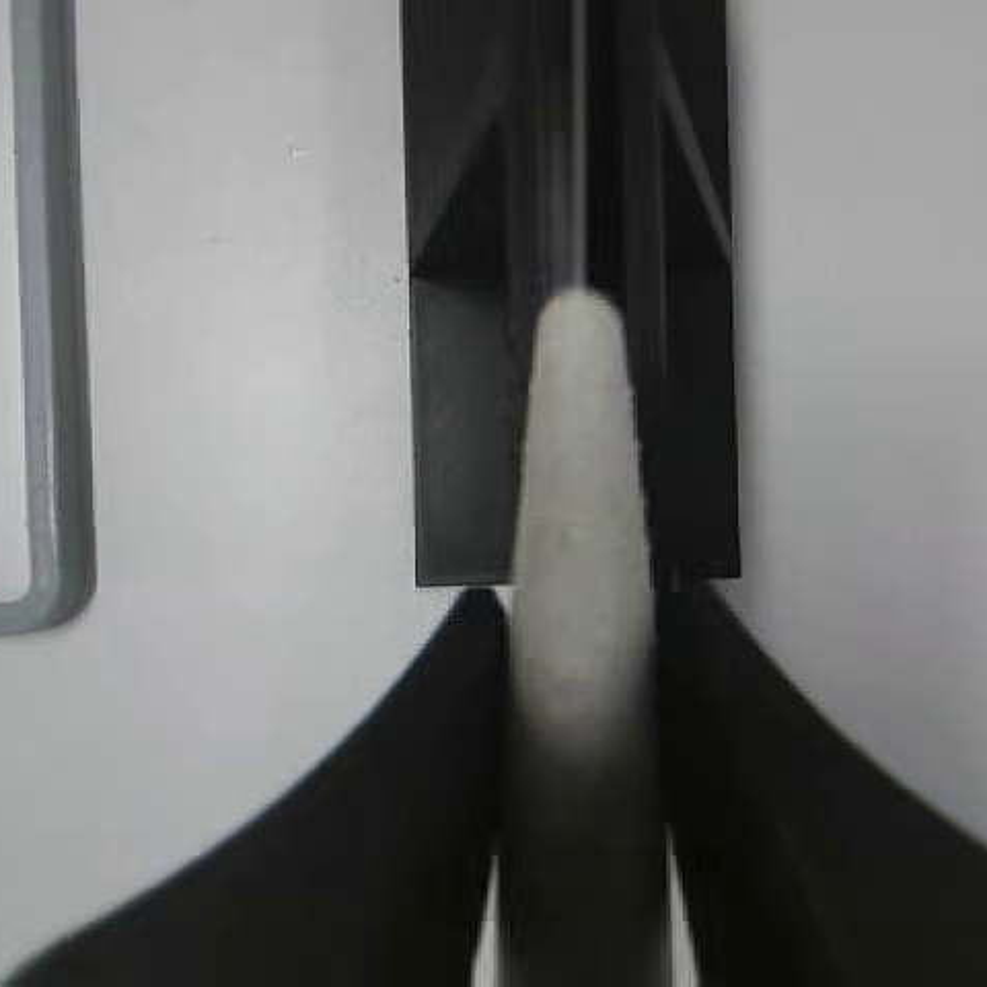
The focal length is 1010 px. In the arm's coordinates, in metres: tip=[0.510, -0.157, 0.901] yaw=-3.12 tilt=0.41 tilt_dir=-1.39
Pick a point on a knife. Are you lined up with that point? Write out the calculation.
Knife: pixel (578, 517)
Where the gripper would land: (588, 666)
Offset right in the picture ~ -0.001 m
Offset up in the picture ~ 0.019 m
Picture right, in the arm's axes = (cos(yaw), sin(yaw)) = (cos(-3.12), sin(-3.12)) = (-1.000, -0.022)
Picture up, in the arm's axes = (-sin(yaw), cos(yaw)) = (0.022, -1.000)
Move = offset right * picture right + offset up * picture up = -0.001 * (-1.000, -0.022) + 0.019 * (0.022, -1.000) = (0.001, -0.019) m
Target = tip + move = (0.510, -0.157) + (0.001, -0.019) = (0.511, -0.176) m
Distance to move = sqrt(0.001**2 + (-0.019)**2) = 0.019 m
Lined up (within 0.02 m)? 0.019 < 0.02, so yes
